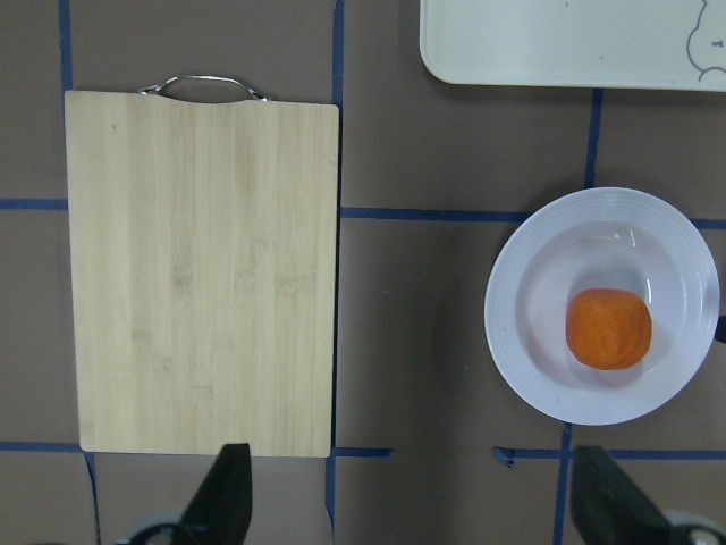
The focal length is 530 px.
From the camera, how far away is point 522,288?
1.624 feet

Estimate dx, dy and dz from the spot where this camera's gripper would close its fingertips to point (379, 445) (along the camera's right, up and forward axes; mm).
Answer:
(1, -117, 377)

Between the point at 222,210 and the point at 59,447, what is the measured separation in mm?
294

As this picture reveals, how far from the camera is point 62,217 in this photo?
1.619ft

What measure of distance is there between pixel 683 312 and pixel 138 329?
0.52m

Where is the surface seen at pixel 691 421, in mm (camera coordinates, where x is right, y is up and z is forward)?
(340, -153, 547)

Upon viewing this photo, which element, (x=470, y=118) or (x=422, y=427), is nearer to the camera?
(x=470, y=118)

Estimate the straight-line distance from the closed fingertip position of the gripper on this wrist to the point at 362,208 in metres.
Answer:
0.36

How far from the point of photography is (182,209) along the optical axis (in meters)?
0.49

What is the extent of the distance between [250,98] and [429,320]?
270mm

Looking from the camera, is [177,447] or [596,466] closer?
[596,466]

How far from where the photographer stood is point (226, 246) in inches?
19.43

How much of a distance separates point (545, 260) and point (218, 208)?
12.18 inches

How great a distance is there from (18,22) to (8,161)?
0.12 meters

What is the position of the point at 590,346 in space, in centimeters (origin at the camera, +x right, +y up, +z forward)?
(20.0, -6.4, 46.8)

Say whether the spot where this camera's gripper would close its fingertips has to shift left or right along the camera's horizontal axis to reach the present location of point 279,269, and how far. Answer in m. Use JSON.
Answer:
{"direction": "left", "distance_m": 0.094}

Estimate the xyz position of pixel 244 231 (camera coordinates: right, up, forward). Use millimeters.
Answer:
(-114, 41, 492)

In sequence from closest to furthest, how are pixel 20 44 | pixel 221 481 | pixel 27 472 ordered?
pixel 221 481 < pixel 20 44 < pixel 27 472

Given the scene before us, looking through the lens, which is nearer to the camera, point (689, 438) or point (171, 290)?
point (171, 290)

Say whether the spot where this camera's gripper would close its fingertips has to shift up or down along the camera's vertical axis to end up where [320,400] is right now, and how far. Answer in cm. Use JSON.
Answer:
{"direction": "down", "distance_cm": 6.6}

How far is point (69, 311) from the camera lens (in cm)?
50.7

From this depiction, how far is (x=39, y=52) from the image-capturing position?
47.0 centimetres

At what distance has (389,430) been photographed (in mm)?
536

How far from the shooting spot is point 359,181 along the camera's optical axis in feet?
1.63

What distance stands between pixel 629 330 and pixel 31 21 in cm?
59.4

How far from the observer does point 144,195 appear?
48.5 centimetres

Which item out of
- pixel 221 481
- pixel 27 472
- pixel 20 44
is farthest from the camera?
pixel 27 472
